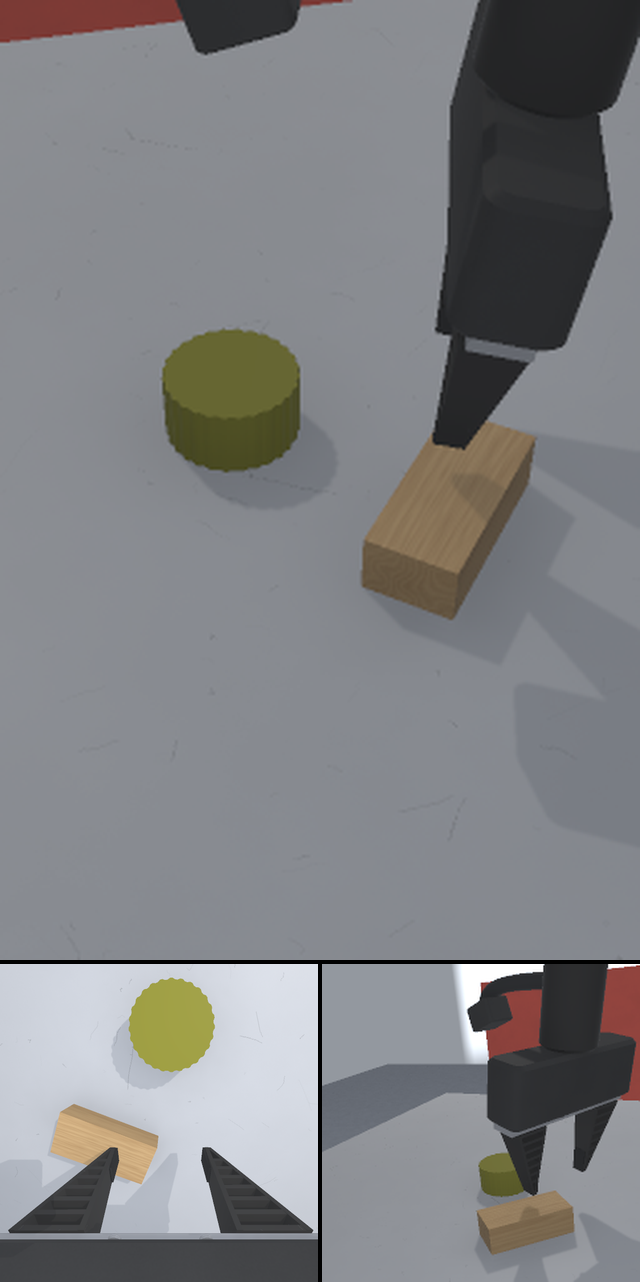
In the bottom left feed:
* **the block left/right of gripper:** left
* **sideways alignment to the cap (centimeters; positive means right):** +0.7
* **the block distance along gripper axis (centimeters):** 1.2
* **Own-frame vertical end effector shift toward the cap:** up
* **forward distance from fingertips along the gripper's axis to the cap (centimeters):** 1.9
